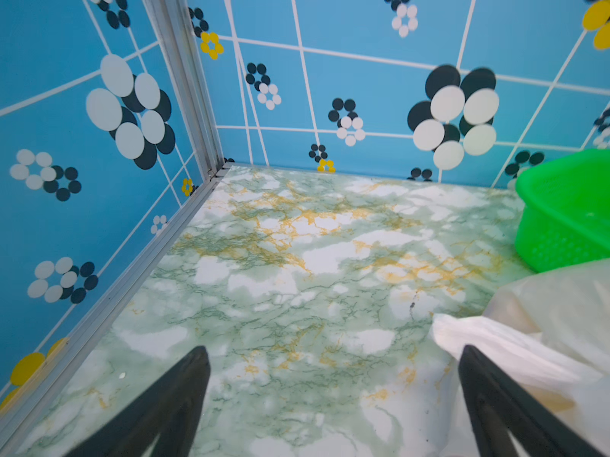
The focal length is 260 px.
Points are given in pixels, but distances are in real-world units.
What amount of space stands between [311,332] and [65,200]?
0.307m

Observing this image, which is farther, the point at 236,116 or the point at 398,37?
the point at 236,116

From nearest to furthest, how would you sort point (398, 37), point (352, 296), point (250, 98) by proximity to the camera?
1. point (352, 296)
2. point (398, 37)
3. point (250, 98)

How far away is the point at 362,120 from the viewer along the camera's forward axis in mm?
450

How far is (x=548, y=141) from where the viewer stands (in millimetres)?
402

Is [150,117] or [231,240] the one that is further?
[150,117]

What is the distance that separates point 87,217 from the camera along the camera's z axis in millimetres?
343

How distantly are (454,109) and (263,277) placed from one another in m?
0.401

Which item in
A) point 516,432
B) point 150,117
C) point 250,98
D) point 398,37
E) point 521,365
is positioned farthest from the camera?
point 250,98

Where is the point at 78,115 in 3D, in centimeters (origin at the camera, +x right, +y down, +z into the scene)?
(-25.6, -12.1, 31.5)

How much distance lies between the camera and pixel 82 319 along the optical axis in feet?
1.171

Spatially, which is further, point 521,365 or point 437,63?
point 437,63

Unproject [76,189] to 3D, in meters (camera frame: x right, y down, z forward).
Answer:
(-0.262, -0.044, 0.326)

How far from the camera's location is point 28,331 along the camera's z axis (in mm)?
305

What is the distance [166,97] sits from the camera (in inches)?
17.03

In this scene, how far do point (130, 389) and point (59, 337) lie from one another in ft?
0.500

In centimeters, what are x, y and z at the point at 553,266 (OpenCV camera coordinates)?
(29.7, 4.4, 27.8)

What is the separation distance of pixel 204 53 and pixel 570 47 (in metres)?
0.570

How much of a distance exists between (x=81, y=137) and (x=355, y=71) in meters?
0.379

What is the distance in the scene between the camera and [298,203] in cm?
42.6

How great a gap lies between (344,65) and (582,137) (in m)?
0.431

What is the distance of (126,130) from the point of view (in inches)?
14.76

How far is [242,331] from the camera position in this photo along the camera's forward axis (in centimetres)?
28.0
